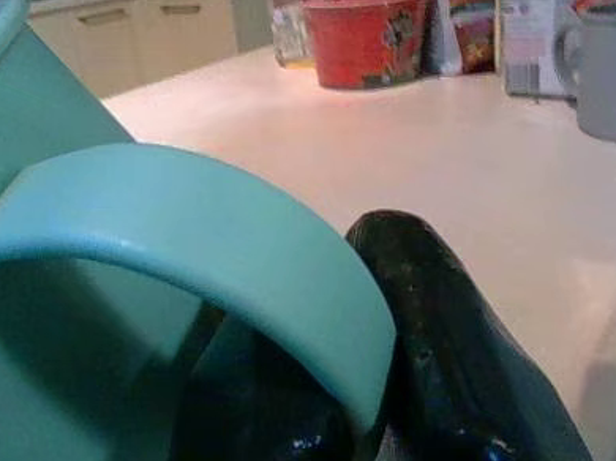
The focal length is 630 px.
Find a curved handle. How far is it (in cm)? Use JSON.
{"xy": [180, 217], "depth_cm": 6.1}
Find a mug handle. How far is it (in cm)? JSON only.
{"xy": [567, 30], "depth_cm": 48.1}
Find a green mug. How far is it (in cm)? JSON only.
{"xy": [11, 267], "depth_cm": 6.8}
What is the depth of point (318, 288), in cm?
6.2
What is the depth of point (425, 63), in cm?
63.2
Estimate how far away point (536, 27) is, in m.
0.496
